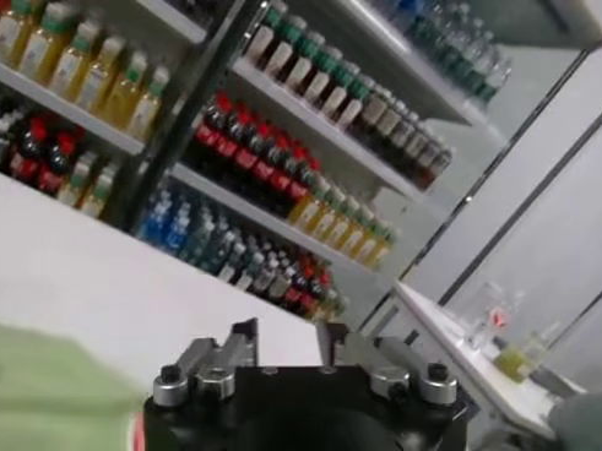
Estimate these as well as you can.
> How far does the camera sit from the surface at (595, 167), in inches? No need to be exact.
approximately 97in
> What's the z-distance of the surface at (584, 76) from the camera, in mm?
approximately 2189mm
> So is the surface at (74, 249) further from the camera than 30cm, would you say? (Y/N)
Y
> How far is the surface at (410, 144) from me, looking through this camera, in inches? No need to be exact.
approximately 58in
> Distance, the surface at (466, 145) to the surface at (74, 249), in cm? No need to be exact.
approximately 148cm
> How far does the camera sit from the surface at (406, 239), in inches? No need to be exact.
approximately 63in
